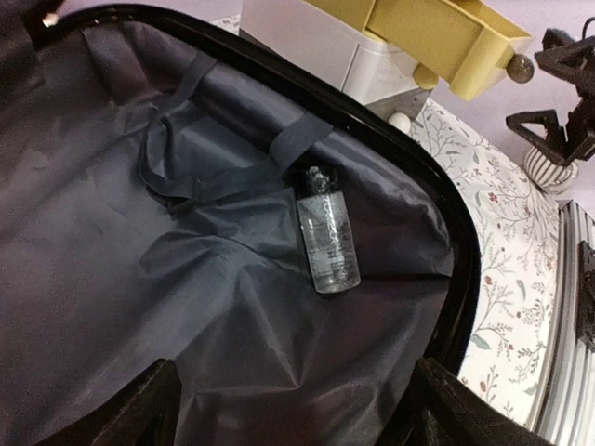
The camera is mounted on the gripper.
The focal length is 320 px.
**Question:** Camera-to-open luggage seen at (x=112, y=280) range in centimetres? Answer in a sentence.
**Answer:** The camera is separated from the open luggage seen at (x=112, y=280) by 20 centimetres.

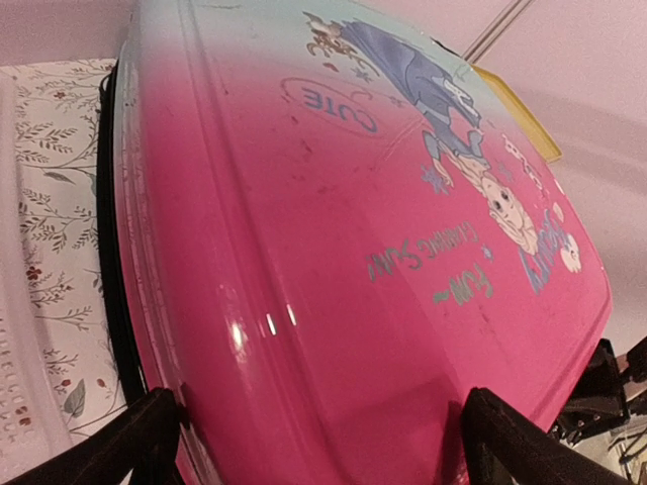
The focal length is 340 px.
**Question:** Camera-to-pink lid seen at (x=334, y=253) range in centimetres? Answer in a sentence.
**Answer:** The camera is separated from the pink lid seen at (x=334, y=253) by 11 centimetres.

